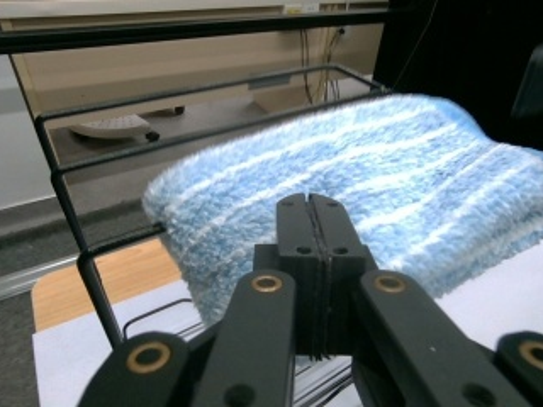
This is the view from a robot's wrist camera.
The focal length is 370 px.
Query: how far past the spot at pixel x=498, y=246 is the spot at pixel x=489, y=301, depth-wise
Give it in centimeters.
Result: Something like 30.5 centimetres.
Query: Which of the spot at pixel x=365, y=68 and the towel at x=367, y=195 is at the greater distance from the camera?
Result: The spot at pixel x=365, y=68 is farther.
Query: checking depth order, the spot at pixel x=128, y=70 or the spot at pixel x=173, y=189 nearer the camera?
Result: Should be the spot at pixel x=173, y=189.
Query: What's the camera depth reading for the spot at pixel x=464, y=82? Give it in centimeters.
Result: The camera is 144.5 centimetres from the spot at pixel x=464, y=82.
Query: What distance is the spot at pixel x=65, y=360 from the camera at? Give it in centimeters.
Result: About 33.9 centimetres.
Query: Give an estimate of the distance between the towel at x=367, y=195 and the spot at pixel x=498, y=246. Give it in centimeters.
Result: Somewhere around 5.6 centimetres.
